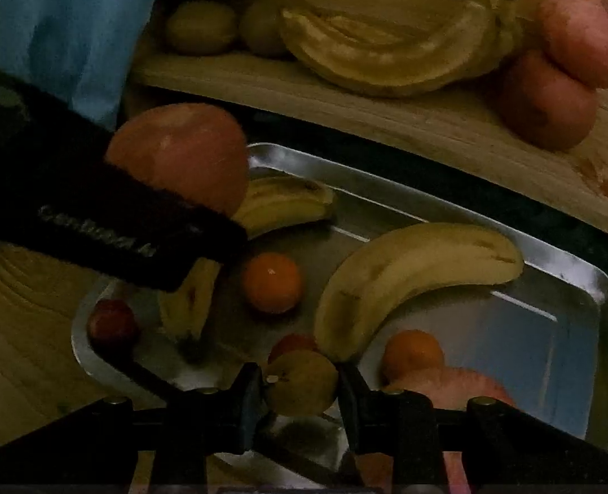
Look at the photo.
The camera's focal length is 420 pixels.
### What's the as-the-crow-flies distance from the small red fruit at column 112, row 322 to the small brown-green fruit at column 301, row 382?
approx. 0.122 m

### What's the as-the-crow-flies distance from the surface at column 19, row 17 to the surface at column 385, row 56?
approx. 0.256 m

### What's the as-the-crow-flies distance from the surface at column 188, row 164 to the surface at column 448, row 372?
approx. 0.127 m

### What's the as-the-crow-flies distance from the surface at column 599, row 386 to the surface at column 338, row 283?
approx. 0.164 m

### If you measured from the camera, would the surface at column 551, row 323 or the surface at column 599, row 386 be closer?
the surface at column 599, row 386

